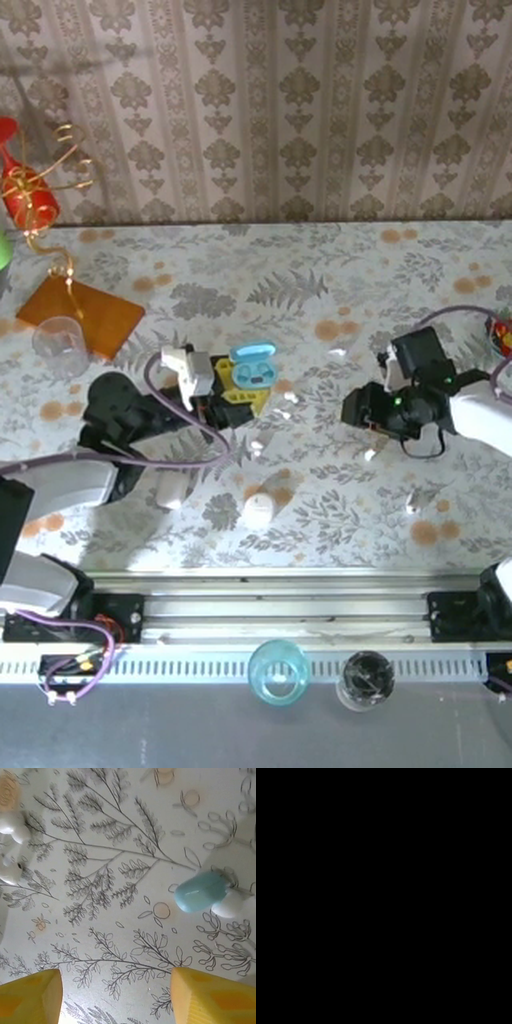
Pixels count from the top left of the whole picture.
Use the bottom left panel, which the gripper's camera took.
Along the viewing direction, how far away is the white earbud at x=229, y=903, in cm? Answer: 10.6 cm.
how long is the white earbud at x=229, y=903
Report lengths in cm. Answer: 1.3 cm.
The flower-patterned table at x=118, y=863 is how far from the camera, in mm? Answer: 133 mm.
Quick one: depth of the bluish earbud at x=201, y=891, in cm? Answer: 10.3 cm.
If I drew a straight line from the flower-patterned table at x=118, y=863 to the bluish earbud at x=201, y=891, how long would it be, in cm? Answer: 4.8 cm.
